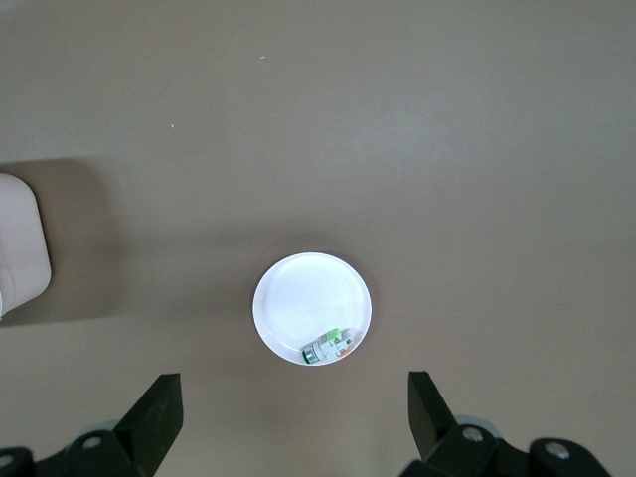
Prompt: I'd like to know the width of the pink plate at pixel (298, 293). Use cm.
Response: I'd put it at 18.6 centimeters.

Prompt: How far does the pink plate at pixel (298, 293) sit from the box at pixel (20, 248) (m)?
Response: Around 0.400 meters, point to point.

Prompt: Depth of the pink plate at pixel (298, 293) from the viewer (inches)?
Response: Its depth is about 23.8 inches.

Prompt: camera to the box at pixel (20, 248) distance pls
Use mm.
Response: About 535 millimeters.

